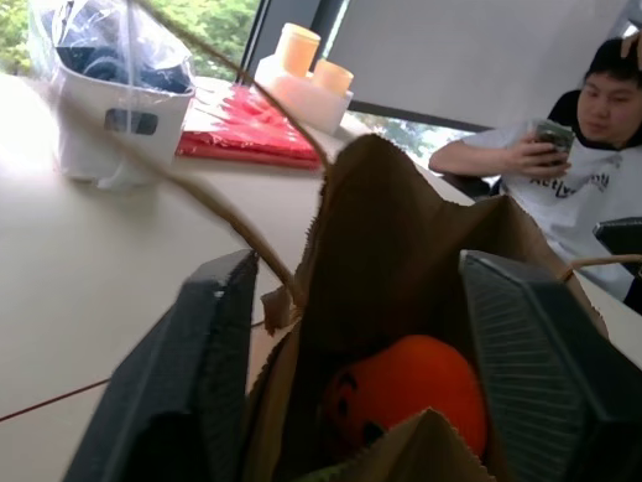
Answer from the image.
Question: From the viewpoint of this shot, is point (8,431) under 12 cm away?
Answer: no

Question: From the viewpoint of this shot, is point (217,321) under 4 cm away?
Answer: no

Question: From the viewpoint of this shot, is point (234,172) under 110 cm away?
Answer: yes

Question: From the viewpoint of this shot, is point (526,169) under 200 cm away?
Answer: yes

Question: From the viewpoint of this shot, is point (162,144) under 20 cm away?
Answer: no

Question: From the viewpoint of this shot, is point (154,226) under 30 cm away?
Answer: no

